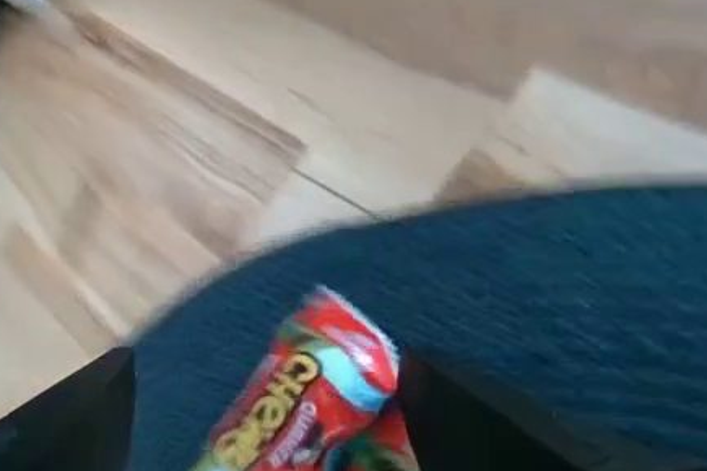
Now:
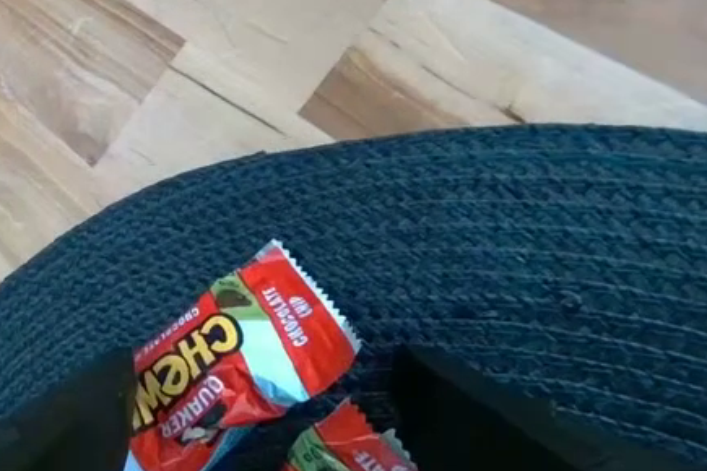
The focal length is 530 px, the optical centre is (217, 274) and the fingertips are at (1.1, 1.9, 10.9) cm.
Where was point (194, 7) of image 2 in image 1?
[315, 116]
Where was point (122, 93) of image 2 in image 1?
[250, 196]
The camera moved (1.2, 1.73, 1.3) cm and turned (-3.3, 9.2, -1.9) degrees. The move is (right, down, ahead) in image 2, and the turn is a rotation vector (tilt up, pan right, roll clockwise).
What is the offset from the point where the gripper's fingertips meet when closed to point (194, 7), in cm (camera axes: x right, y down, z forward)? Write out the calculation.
Same point in image 1: (315, 116)
Lens distortion: small
Without the rotation = (315, 116) rotated by (3.3, -9.2, 1.9) degrees = (235, 87)
Disparity in y = 87 - 7 = 80 px
Pixels from centre = 87 - 274 = -187 px
Depth = (focal length * move down - pixels from centre * move ahead) / disparity = (530 * 1.73 - (-187) * 1.3) / 80 = (916.9 - (-243.1)) / 80 = 1160 / 80 = 14.5 cm
Right of the camera = (x - centre x) * depth / focal length = (194 - 217) * 14.5 / 530 = -0.6 cm
Down from the camera = (y - centre y) * depth / focal length = (7 - 274) * 14.5 / 530 = -7.3 cm
From the fingertips = (right, down, depth) - fingertips = (-0.6, -7.3, 14.5) - (1.1, 1.9, 10.9) = (-1.7, -9.2, 3.6) cm
Between the fingers? no
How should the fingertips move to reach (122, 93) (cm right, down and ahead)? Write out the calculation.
Same point in image 1: (250, 196)
Lens distortion: small
Without the rotation = (250, 196) rotated by (3.3, -9.2, 1.9) degrees = (168, 164)
Disparity in y = 164 - 93 = 71 px
Pixels from centre = 164 - 274 = -110 px
Depth = (focal length * move down - pixels from centre * move ahead) / disparity = (530 * 1.73 - (-110) * 1.3) / 71 = (916.9 - (-143)) / 71 = 1059.9 / 71 = 14.9 cm
Right of the camera = (x - centre x) * depth / focal length = (122 - 217) * 14.9 / 530 = -2.7 cm
Down from the camera = (y - centre y) * depth / focal length = (93 - 274) * 14.9 / 530 = -5.1 cm
From the fingertips = (right, down, depth) - fingertips = (-2.7, -5.1, 14.9) - (1.1, 1.9, 10.9) = (-3.8, -7.0, 4.0) cm
Between the fingers? no
